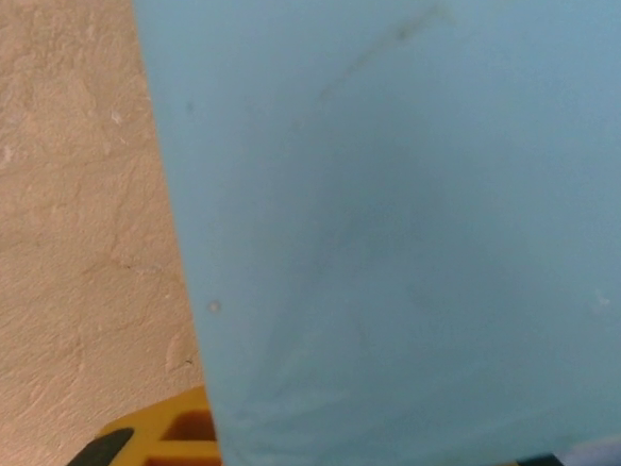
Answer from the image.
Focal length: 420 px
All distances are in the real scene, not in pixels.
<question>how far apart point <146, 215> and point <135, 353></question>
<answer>~0.035 m</answer>
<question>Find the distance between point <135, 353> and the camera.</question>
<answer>I'd estimate 0.104 m.</answer>
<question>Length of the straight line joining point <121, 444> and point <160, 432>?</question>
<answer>It comes to 0.006 m.</answer>
